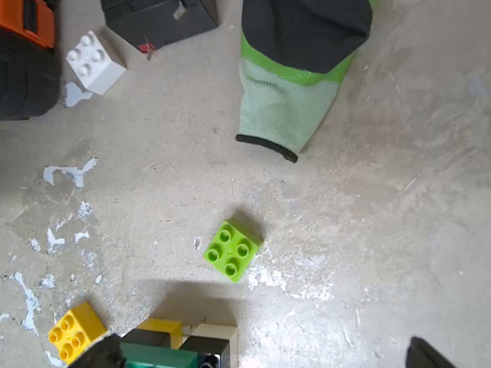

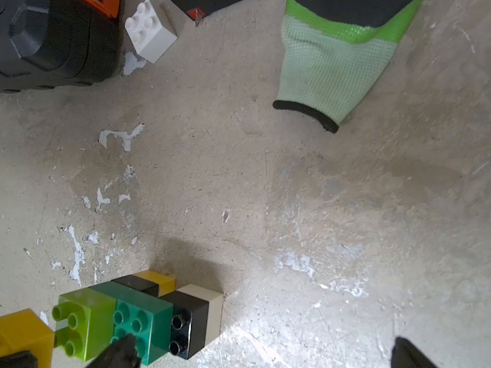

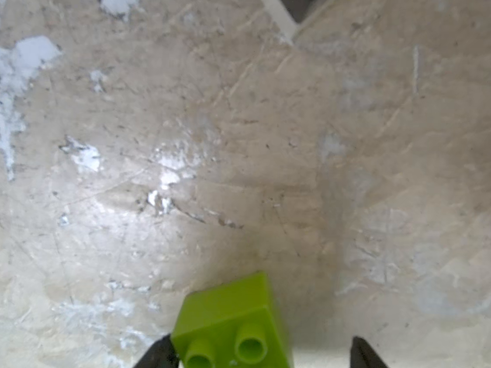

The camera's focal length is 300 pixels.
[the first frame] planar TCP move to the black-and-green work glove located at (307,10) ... 1 inch right, 4 inches up
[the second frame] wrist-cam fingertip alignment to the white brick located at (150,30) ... 4 inches left, 3 inches up
